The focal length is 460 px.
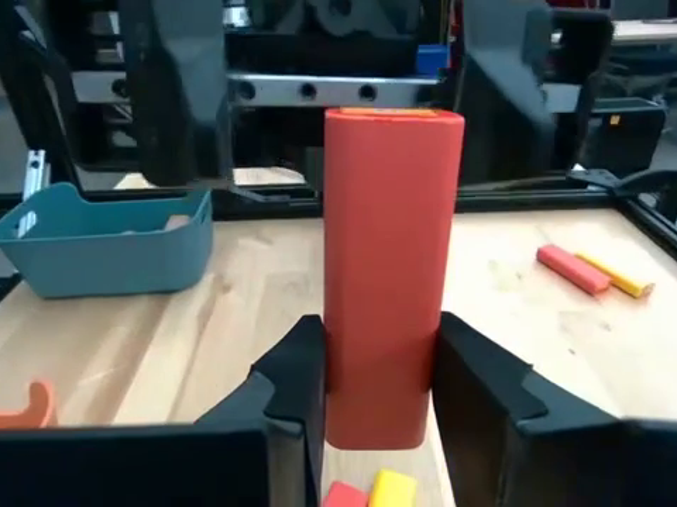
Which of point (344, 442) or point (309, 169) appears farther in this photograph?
point (309, 169)

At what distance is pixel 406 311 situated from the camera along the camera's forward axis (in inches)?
3.51

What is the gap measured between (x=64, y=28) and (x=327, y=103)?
8.4 centimetres

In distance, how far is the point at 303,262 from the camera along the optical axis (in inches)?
20.36

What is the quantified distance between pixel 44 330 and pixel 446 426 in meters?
0.463

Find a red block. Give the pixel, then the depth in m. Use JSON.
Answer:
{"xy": [392, 268], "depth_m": 0.086}

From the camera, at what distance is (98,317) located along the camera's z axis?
1.457 ft

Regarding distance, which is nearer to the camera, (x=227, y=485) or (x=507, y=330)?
(x=227, y=485)

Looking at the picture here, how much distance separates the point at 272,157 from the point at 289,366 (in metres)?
0.108

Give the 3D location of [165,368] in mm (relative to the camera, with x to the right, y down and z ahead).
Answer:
(-147, 98, 383)

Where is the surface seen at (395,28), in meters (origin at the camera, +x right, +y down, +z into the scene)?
(0.019, -0.076, 0.154)

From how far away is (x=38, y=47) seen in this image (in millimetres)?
489

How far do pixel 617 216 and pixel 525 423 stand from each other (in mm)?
630

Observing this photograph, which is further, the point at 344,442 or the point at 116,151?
the point at 116,151

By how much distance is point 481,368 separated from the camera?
0.250 ft

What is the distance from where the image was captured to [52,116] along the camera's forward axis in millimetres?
542

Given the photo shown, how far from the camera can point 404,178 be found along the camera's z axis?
80 millimetres

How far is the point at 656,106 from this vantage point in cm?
222.8
